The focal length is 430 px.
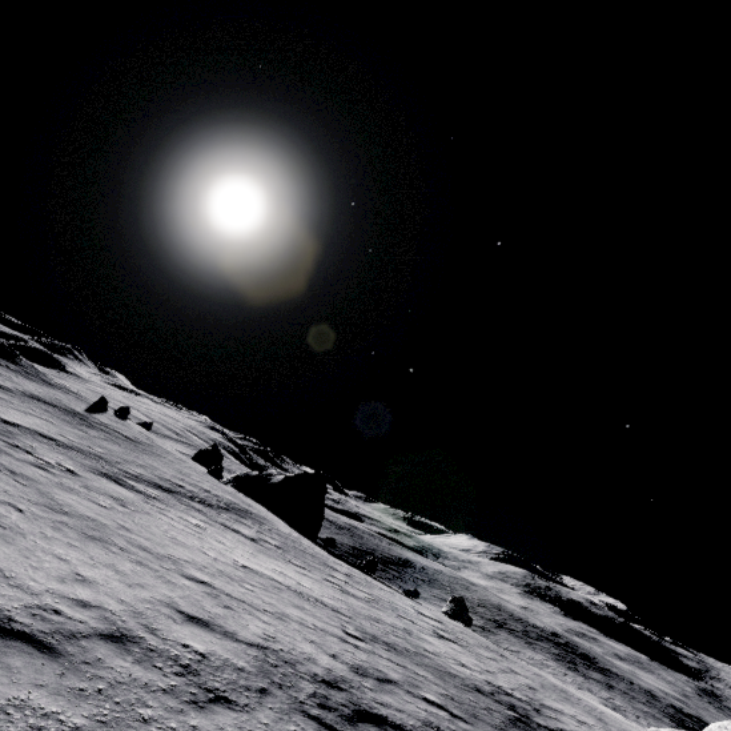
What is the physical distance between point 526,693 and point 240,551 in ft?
43.8

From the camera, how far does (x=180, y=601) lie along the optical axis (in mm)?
10343

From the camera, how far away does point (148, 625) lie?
27.8 ft

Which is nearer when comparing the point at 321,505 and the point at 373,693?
the point at 373,693

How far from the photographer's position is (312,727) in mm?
7873

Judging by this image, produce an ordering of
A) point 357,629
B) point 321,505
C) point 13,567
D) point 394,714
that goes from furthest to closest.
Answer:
1. point 321,505
2. point 357,629
3. point 394,714
4. point 13,567

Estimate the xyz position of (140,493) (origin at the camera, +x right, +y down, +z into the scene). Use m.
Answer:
(-10.70, 6.12, 19.47)

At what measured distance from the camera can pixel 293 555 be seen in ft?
73.0

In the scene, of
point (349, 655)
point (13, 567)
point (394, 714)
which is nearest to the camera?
point (13, 567)

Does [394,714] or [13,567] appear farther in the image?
[394,714]

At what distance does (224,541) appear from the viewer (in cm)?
1839

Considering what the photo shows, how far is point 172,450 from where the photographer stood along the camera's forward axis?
45237 millimetres

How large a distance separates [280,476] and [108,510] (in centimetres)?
3452

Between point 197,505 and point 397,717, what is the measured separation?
16.6 metres

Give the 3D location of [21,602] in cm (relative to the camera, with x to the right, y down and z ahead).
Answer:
(-608, 421, 711)

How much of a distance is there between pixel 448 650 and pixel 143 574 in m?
14.0

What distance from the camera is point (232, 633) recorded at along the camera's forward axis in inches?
396

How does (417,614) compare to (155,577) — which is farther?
(417,614)

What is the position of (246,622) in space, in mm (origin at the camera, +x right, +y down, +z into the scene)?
(-3208, 6928, 11109)

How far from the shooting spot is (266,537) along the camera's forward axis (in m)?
23.7

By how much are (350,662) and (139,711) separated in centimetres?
744

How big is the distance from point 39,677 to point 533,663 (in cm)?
6350

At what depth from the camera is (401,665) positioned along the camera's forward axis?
1387 cm
